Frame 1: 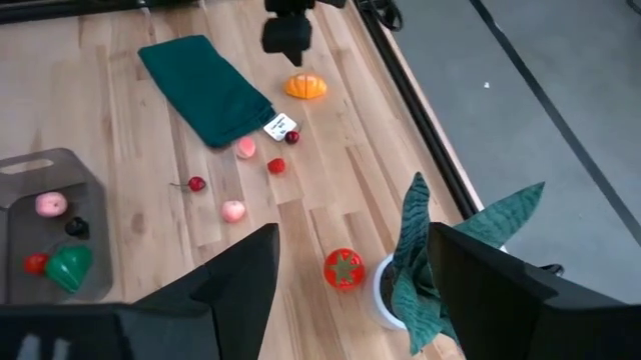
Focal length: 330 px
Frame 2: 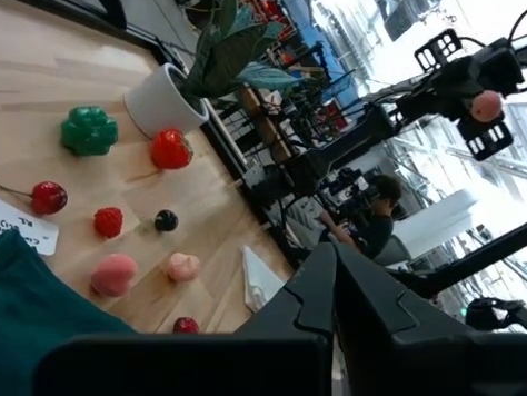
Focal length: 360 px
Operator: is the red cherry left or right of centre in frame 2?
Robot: Left.
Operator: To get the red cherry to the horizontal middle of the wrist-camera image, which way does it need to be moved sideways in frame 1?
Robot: Right.
